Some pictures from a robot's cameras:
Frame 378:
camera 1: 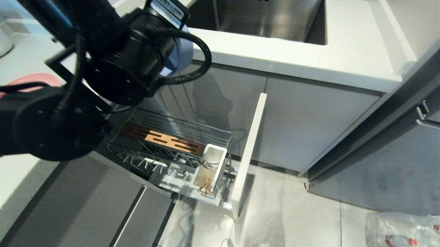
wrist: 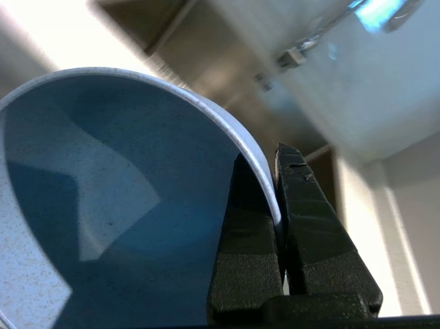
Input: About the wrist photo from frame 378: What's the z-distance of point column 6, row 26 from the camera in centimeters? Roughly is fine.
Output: 28
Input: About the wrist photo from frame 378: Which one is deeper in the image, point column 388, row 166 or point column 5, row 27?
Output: point column 388, row 166
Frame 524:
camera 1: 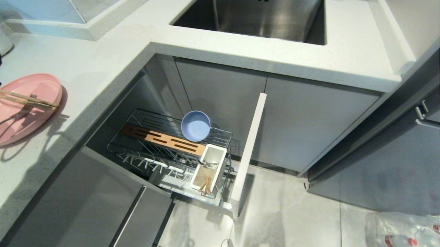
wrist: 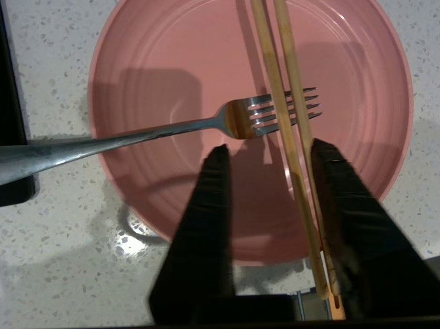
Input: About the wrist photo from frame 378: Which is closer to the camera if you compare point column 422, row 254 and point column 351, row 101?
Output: point column 422, row 254
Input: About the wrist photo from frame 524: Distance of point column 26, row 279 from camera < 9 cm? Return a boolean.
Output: false
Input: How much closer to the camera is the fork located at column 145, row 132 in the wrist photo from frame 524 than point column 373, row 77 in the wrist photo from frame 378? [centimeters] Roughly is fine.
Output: 59
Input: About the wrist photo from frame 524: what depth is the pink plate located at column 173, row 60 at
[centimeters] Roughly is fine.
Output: 22
